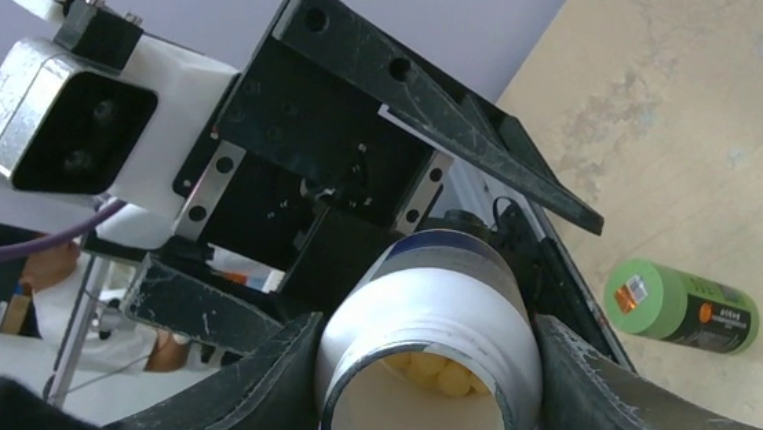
the container at <668, 305> est. width = 4.5 cm
sensor-to-container at <668, 305> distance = 37.9 cm
